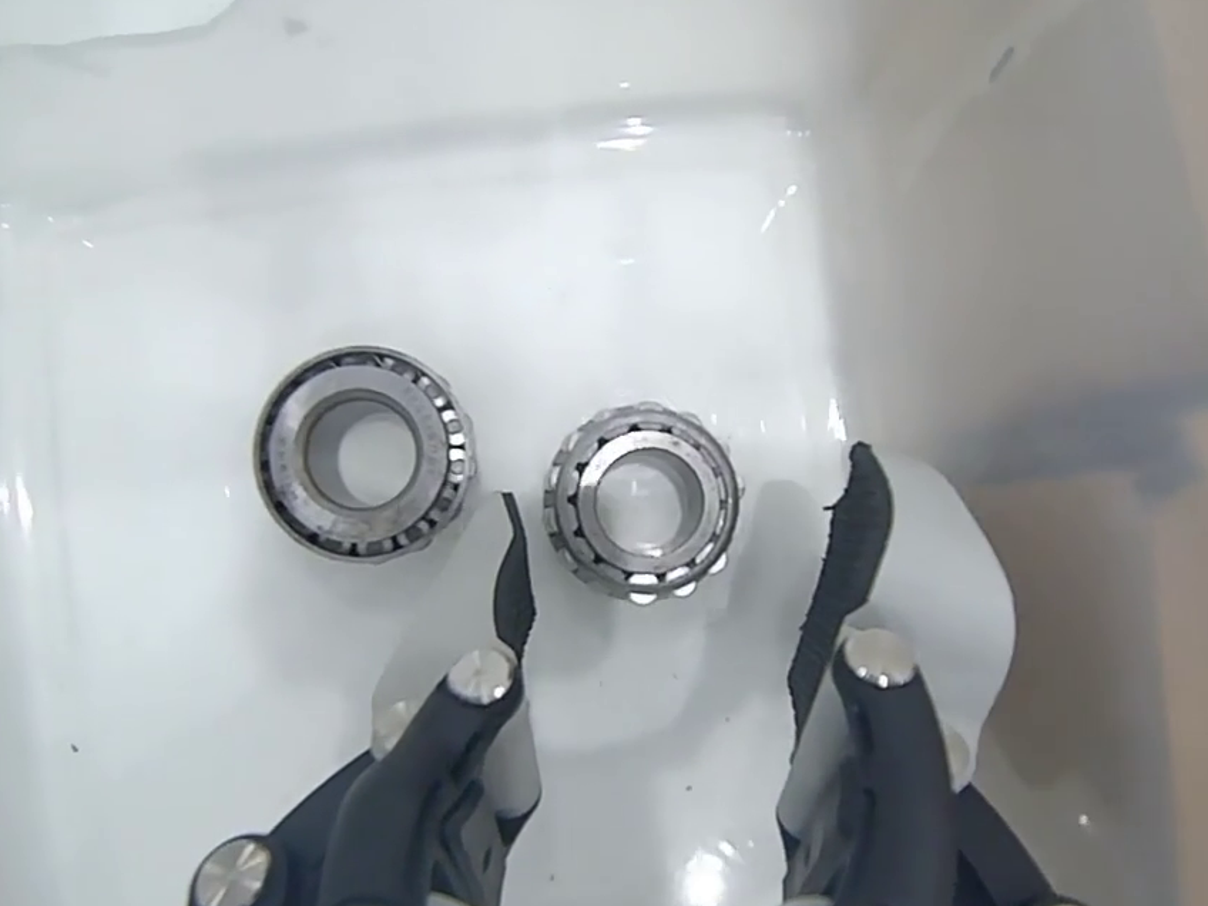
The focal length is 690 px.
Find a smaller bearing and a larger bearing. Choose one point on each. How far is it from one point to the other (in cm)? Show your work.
Smaller bearing: pixel (643, 499), depth ≈ 13.2 cm
Larger bearing: pixel (361, 472), depth ≈ 12.7 cm
Difference across the image ≈ 5.2 cm
Depth difference = 13.2 − 12.7 = 0.5 cm
Distance = √(difference across the image² + depth difference²) = √(5.2² + 0.5²) = 5.2 cm
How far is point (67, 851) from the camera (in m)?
0.132
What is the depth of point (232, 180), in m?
0.135
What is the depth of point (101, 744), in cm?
13.3
